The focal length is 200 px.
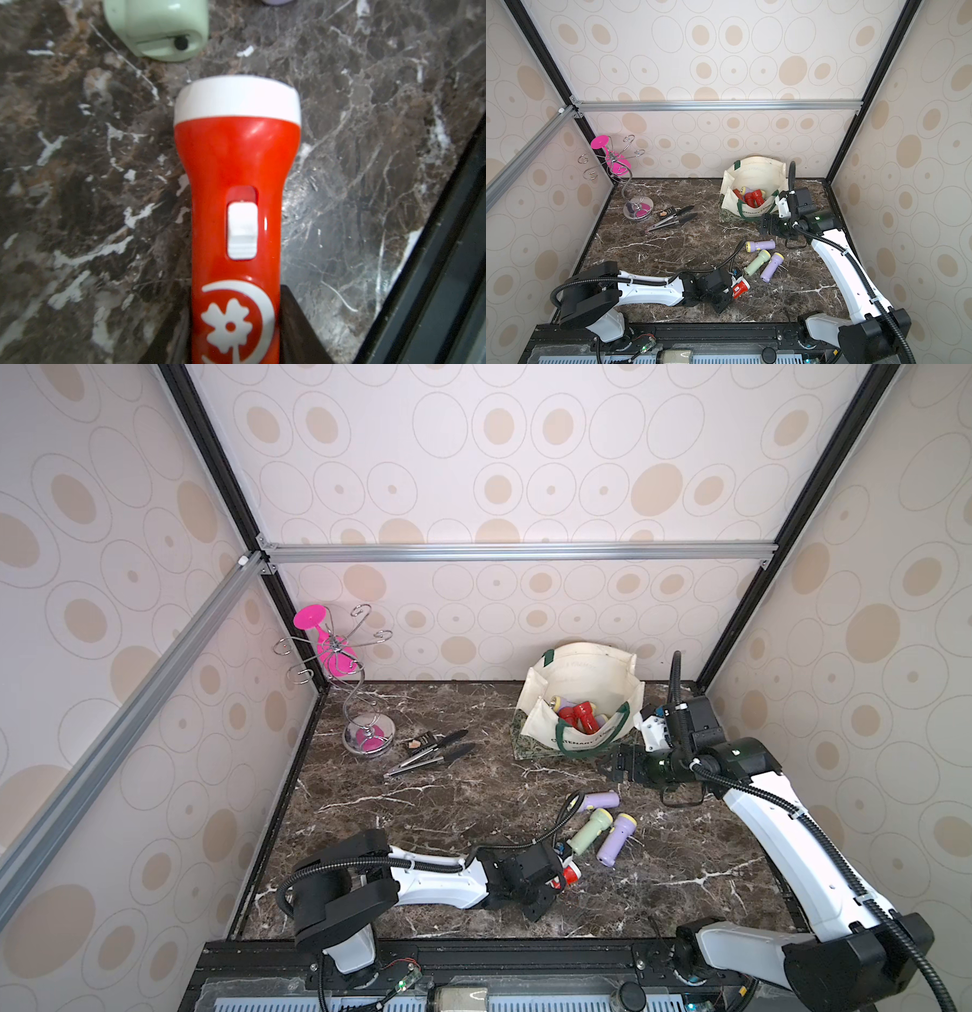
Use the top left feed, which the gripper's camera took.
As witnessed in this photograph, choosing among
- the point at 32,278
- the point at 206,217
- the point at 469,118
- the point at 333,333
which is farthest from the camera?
the point at 469,118

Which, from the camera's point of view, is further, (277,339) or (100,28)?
(100,28)

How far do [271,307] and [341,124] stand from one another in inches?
3.98

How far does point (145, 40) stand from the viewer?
0.270 feet

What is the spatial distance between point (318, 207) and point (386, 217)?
45mm

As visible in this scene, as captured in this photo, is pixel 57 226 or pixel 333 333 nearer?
pixel 57 226

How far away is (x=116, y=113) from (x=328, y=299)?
0.470ft

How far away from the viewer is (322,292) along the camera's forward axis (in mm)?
115

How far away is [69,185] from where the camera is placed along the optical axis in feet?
0.29

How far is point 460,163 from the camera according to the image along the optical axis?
0.460 ft

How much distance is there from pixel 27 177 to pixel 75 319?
0.06 meters

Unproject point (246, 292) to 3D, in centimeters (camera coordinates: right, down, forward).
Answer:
(0.1, 3.2, 6.4)

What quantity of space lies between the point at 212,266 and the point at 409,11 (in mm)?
187

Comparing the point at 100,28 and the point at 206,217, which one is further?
the point at 100,28

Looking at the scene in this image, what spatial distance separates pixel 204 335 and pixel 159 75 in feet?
0.35

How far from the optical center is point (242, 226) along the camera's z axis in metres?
0.06

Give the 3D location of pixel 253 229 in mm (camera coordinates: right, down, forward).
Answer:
(3, 14, 64)

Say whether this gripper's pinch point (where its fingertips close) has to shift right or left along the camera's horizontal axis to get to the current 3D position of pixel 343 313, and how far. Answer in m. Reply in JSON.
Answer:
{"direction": "right", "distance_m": 0.060}

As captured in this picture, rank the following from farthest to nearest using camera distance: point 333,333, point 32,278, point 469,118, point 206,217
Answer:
1. point 469,118
2. point 333,333
3. point 32,278
4. point 206,217

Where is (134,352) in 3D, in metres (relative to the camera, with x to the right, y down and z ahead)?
(-0.051, 0.074, 0.093)

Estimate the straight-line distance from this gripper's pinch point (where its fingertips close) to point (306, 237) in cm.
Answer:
4.9

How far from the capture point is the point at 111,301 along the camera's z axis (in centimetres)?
9.1

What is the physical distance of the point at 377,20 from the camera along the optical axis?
5.14 inches

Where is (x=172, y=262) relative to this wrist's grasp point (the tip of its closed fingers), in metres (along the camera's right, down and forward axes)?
(-0.030, -0.013, 0.003)

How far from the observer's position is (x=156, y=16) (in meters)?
0.07

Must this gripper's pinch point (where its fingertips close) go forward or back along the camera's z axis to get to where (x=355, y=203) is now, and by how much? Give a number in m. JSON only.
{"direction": "forward", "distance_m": 0.027}

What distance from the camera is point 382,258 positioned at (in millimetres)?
124
